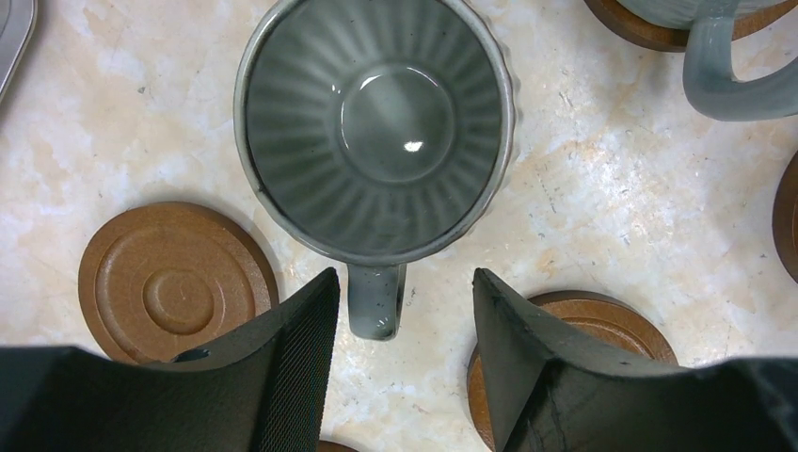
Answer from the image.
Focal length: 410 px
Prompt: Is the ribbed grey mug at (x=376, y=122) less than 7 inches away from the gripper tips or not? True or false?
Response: True

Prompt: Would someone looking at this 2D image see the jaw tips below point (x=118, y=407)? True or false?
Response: False

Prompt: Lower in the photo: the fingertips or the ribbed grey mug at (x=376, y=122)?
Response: The fingertips

